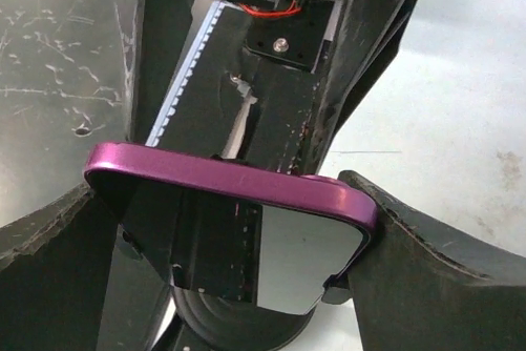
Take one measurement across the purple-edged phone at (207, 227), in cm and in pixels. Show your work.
Real span ≈ 6.6 cm
Opposite edges: (113, 211), (356, 254)
Apparent span = √((356 − 113)² + (254 − 211)²) = 247 px
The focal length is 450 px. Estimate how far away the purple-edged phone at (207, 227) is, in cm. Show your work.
Depth = focal length × real span ÷ apparent span = 450 × 6.6 ÷ 247 = 12.0 cm
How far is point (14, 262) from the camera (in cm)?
7.7
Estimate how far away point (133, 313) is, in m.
0.341
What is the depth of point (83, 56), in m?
0.443
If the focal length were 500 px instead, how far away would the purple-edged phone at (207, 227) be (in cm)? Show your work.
Depth = focal length × real span ÷ apparent span = 500 × 6.6 ÷ 247 = 13.4 cm
